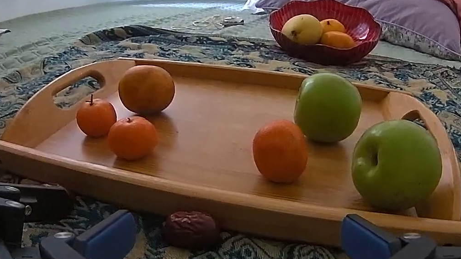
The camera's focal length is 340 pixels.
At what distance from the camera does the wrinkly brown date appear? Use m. 0.172 metres
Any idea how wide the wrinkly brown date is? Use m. 0.021 metres
